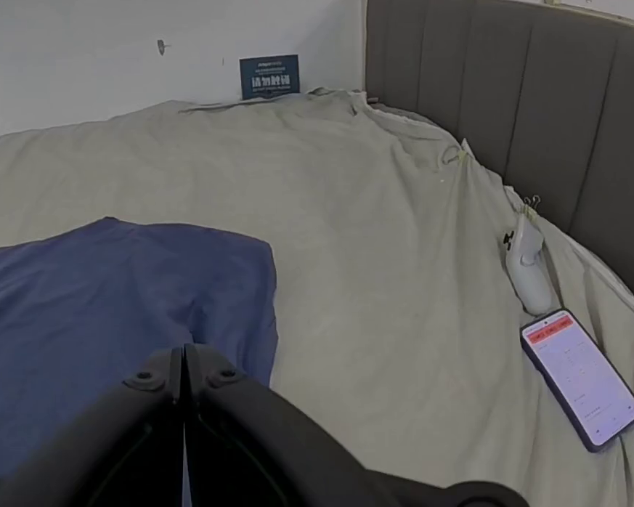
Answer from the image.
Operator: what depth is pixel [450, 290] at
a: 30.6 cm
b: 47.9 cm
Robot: b
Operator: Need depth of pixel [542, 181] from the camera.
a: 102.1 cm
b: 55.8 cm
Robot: b
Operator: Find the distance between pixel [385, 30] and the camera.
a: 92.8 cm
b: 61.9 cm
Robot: a
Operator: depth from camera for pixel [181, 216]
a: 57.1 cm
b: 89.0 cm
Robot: a
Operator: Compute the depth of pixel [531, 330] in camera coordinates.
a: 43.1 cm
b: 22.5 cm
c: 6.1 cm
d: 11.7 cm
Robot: a
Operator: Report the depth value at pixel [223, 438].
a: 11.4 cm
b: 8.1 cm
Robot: b
